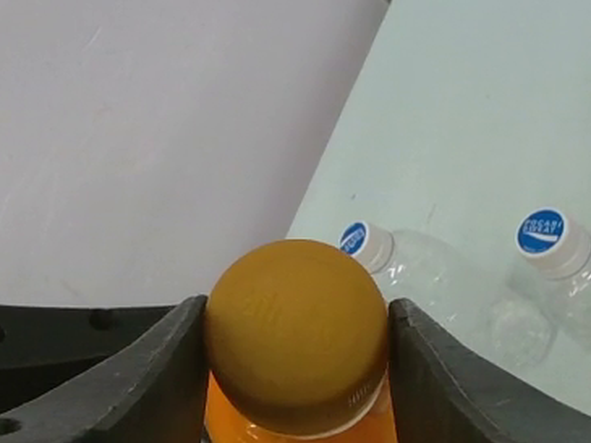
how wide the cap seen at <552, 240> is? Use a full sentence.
Side to side, the width of the cap seen at <552, 240> is about 4 cm.
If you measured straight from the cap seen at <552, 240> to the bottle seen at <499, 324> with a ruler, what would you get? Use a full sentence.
The estimated distance from the bottle seen at <499, 324> to the cap seen at <552, 240> is 20 cm.
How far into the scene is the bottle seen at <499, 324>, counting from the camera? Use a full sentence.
From where the picture was taken, the bottle seen at <499, 324> is about 49 cm away.
